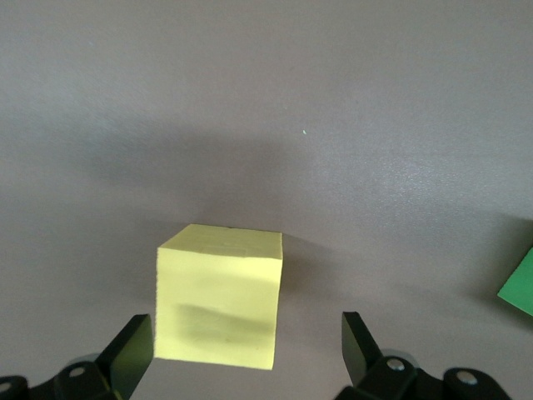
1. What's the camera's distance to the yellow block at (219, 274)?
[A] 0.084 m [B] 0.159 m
B
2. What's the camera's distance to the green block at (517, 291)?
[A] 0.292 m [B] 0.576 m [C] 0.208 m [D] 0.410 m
C
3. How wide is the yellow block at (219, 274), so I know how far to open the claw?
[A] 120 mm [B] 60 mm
B
